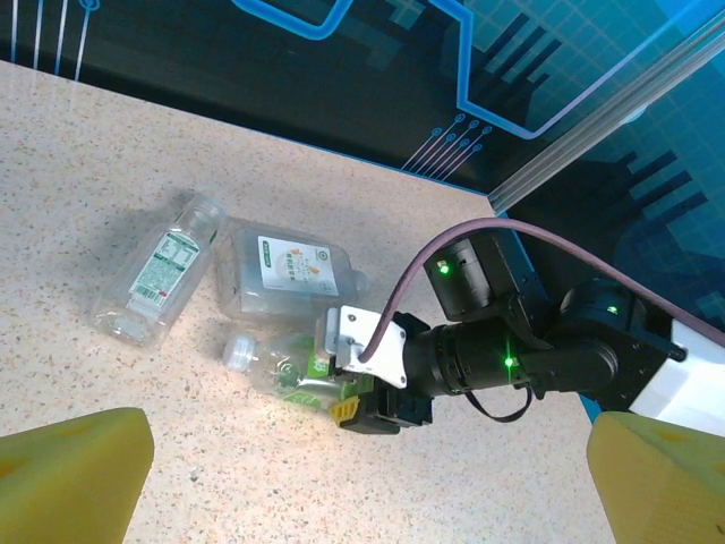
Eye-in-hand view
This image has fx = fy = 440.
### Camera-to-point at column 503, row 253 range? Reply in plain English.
311 millimetres or so.

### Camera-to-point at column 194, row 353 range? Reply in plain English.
401 millimetres or so.

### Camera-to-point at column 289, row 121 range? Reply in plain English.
629 millimetres or so.

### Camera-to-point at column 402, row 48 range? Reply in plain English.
572 millimetres or so.

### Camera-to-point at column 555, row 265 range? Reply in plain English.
868 millimetres or so.

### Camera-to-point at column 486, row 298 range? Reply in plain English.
322 millimetres or so.

